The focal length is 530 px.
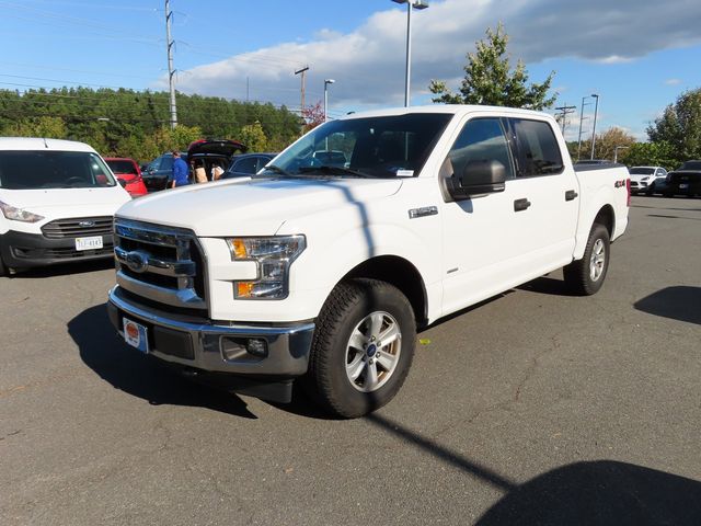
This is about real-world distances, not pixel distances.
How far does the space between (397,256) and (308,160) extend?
144 cm

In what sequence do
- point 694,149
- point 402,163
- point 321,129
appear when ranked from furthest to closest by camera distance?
1. point 694,149
2. point 321,129
3. point 402,163

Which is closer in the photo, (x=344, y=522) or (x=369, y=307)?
(x=344, y=522)

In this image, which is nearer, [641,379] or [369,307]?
[369,307]

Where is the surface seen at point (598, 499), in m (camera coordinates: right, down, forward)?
(1.18, 1.12, 2.51)

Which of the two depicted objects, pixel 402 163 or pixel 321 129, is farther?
pixel 321 129

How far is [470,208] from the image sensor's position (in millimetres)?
3887

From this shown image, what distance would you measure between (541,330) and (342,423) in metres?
2.54

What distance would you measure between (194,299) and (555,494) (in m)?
2.08

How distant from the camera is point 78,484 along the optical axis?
265 centimetres

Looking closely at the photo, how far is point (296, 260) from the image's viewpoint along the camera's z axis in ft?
9.06

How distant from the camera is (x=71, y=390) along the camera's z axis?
3.71m

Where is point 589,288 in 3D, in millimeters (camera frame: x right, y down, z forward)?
(2715, 292, 5992)

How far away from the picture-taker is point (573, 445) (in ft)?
9.77

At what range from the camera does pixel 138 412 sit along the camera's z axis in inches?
134

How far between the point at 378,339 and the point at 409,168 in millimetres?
1244

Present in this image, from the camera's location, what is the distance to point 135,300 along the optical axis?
3365 millimetres

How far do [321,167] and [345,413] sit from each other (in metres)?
1.90

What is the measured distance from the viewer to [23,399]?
358 centimetres

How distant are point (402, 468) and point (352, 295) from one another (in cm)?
97

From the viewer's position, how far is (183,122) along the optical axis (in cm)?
7881

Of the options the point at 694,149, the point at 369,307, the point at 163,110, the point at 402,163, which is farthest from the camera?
the point at 163,110

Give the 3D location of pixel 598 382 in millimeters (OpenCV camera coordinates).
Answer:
(1786, 863, 3803)
